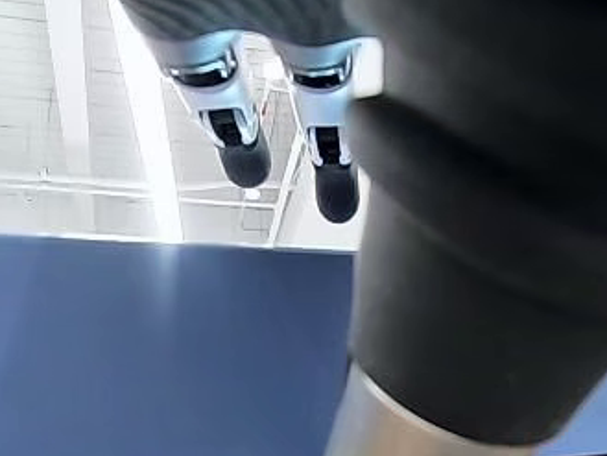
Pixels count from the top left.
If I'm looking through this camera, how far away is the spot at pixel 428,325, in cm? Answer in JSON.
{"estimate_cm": 5.9}
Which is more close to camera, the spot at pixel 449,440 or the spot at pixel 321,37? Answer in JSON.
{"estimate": "spot at pixel 449,440"}
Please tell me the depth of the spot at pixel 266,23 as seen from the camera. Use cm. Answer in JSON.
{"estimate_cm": 9.6}
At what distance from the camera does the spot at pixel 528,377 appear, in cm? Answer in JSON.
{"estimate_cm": 5.8}
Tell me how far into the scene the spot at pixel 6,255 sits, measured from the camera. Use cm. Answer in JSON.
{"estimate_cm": 9.4}
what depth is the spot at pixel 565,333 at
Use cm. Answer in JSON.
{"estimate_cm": 5.6}
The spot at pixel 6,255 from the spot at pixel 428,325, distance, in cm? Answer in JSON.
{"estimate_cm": 6.8}
